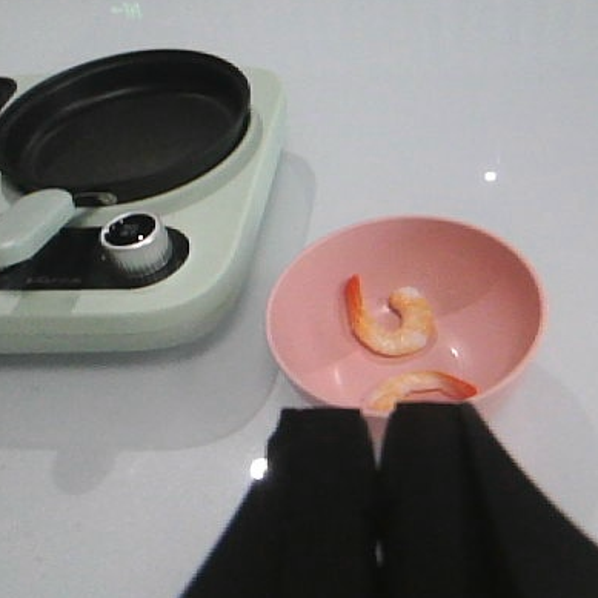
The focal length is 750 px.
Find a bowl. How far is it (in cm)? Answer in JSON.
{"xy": [481, 289], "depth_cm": 39.1}
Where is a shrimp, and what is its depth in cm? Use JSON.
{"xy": [397, 389], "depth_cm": 37.9}
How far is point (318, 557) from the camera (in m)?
0.080
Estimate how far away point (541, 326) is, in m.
0.333
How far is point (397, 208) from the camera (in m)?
0.506
